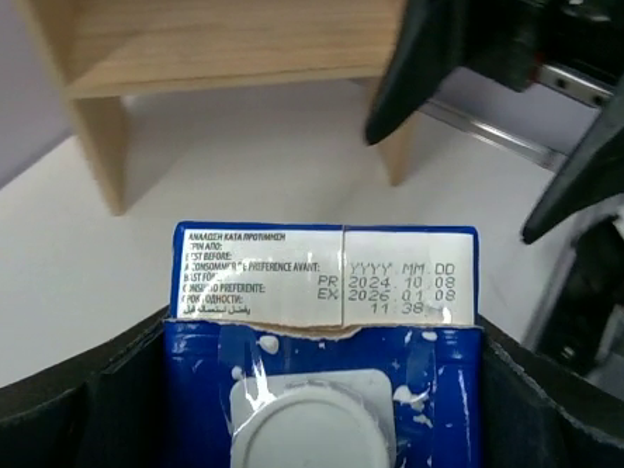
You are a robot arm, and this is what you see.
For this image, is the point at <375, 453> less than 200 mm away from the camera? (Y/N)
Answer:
Y
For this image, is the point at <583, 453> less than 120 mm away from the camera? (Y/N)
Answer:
Y
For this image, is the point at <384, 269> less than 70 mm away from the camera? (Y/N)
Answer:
N
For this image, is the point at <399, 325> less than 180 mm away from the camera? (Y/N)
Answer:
Y
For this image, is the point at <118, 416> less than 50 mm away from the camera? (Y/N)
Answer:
N
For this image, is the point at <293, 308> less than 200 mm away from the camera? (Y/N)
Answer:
Y
